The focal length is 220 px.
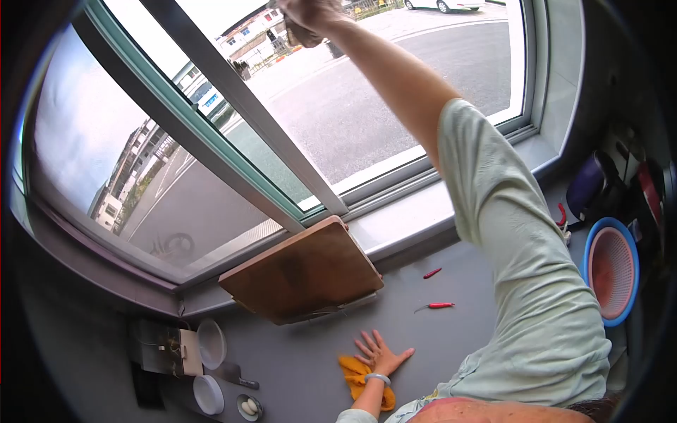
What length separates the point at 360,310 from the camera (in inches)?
24.78

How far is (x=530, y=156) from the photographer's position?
1.847 ft

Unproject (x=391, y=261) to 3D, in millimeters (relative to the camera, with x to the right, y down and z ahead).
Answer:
(156, 151, 704)

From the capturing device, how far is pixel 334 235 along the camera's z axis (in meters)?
0.463

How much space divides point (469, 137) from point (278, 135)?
35.3 centimetres

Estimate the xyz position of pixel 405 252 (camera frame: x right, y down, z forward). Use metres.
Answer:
(0.193, 0.116, 0.666)

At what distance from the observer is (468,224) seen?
0.195 meters

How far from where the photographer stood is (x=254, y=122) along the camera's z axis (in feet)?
1.196

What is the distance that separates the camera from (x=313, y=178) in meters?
0.514

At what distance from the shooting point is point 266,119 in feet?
1.194

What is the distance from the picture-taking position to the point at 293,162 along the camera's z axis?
465mm

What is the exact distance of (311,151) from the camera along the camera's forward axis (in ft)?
8.314

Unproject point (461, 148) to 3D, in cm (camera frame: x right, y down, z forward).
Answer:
(10.2, -5.8, 16.5)
